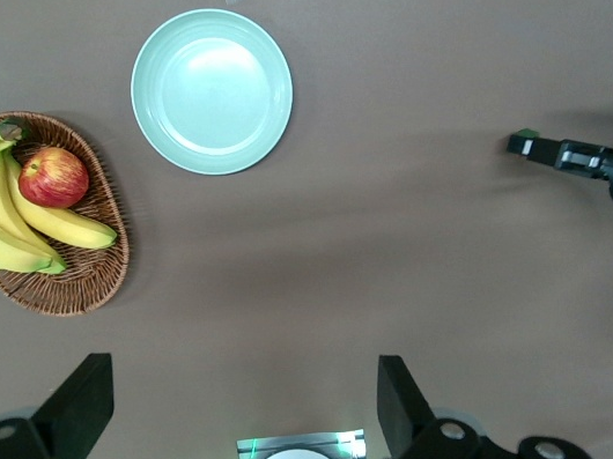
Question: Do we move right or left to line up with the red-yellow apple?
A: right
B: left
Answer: B

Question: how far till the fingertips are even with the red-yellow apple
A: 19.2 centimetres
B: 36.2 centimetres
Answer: B

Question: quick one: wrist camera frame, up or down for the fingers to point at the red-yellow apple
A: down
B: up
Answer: B

